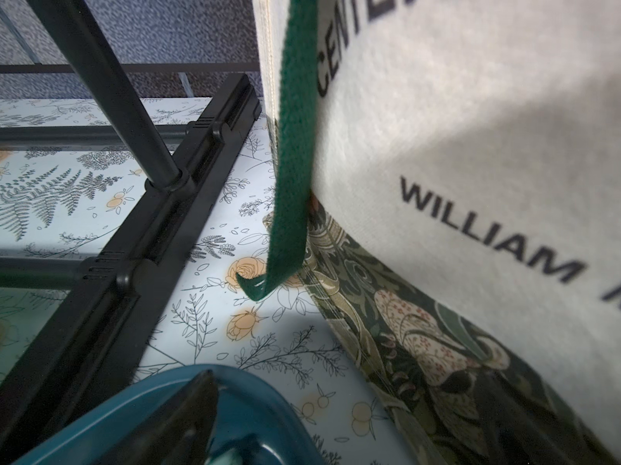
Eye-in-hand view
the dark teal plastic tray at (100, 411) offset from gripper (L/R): left by 3.4 inches
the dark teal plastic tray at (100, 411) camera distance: 3.6 inches
